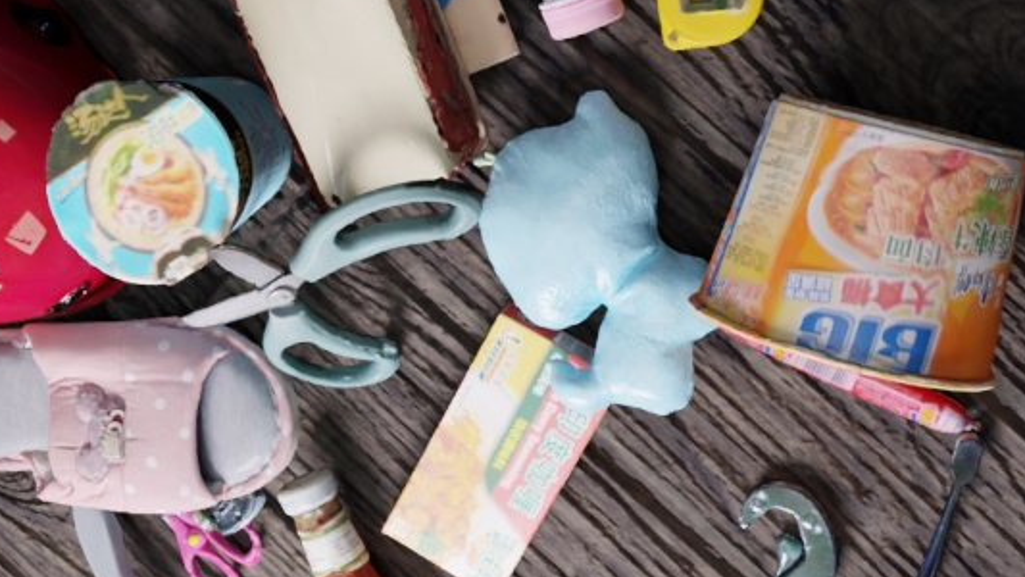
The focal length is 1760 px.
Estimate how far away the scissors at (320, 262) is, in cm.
94.1
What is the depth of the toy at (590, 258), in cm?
93.2
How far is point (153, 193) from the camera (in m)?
0.904
